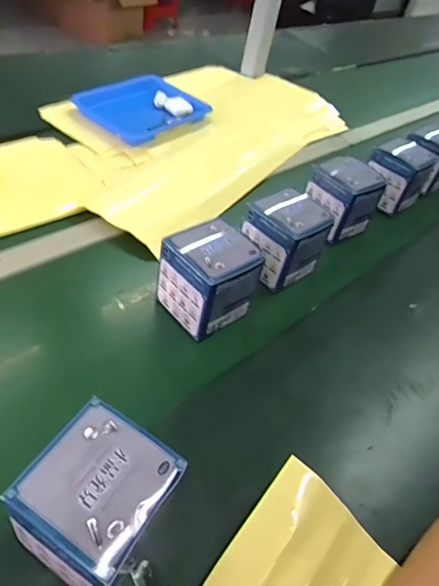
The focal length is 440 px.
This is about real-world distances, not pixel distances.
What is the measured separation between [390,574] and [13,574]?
0.913 ft

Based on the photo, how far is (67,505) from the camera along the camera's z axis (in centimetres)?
25.6

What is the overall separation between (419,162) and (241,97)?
0.472m

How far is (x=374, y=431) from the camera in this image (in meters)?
0.444

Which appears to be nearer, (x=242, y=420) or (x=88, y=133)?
(x=242, y=420)

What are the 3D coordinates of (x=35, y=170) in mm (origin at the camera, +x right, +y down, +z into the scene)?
(-297, -199, 692)

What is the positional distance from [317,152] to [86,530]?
815mm

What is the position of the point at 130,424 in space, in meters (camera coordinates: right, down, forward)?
(-0.060, 0.088, 0.297)

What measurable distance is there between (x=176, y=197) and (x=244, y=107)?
11.93 inches

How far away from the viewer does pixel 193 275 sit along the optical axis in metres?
0.432

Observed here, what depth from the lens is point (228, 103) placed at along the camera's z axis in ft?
3.354

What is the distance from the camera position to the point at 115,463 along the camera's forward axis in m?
0.279

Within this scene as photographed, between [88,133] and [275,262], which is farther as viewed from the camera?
[88,133]

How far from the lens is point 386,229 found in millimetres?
717

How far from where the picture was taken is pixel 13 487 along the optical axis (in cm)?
25.9

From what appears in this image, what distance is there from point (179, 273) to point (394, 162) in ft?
1.411

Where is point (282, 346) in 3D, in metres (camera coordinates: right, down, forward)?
(0.069, 0.059, 0.490)

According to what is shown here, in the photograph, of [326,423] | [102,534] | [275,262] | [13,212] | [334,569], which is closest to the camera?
[102,534]

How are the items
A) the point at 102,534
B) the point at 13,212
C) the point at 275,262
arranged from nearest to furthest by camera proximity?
1. the point at 102,534
2. the point at 275,262
3. the point at 13,212

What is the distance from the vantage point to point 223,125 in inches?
41.55

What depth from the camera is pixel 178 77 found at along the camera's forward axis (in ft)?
3.563

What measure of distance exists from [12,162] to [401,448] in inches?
26.50

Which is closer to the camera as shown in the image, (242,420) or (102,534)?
(102,534)
